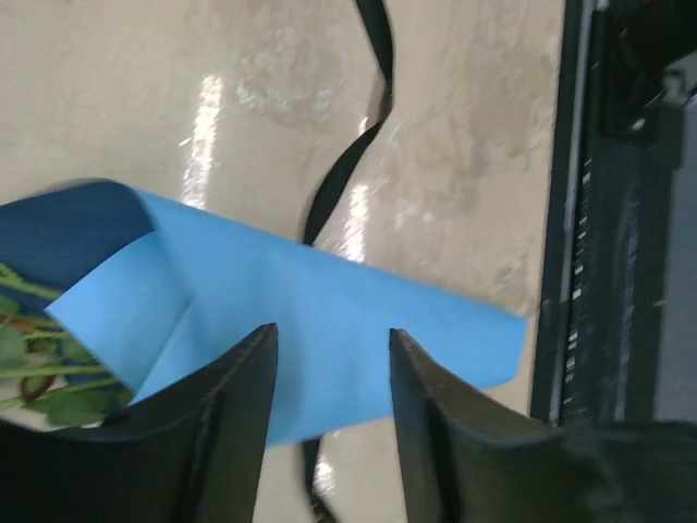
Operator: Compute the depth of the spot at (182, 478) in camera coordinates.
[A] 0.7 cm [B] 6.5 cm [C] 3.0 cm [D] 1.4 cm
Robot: [B]
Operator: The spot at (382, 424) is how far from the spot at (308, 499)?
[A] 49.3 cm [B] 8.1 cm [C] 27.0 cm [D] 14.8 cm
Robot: [B]
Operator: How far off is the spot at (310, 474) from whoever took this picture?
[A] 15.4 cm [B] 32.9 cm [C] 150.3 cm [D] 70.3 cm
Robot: [B]
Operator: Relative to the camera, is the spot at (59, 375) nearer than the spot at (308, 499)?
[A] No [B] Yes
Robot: [B]
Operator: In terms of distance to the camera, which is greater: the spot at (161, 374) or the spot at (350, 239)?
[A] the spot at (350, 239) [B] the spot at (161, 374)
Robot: [A]
